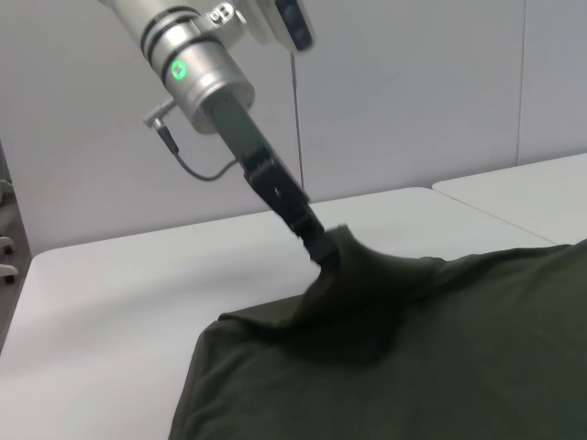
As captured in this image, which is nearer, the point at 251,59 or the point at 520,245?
the point at 520,245

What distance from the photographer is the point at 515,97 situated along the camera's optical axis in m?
0.937

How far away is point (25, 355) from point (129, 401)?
143 mm

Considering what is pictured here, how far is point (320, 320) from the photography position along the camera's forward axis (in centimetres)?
49.8

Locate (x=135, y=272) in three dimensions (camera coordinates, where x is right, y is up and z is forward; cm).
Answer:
(-19.9, -6.2, 67.5)

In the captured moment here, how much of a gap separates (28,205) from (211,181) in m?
0.247

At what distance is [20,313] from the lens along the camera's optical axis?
1.945 ft

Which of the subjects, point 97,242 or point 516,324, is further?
point 97,242

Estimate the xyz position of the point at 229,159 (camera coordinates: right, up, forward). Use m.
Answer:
(-0.104, 0.091, 0.824)

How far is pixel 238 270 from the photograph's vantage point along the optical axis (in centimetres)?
65.4

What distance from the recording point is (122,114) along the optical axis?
0.755m

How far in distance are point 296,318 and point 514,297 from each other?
0.205m

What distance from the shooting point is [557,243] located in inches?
25.61

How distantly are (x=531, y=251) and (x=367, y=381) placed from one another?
11.39 inches

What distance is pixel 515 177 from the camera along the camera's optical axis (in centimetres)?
91.6

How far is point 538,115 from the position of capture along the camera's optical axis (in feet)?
3.162

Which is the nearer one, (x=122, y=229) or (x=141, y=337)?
(x=141, y=337)

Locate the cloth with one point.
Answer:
(344, 252)
